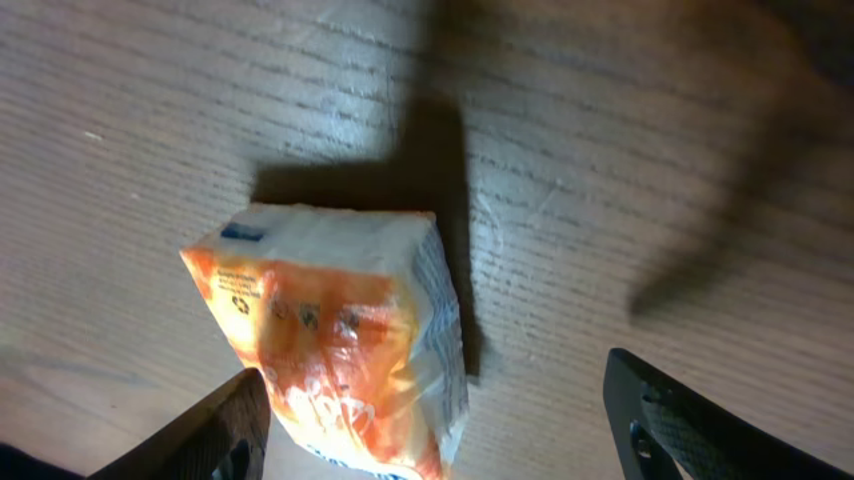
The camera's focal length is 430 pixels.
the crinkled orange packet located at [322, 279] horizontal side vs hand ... left
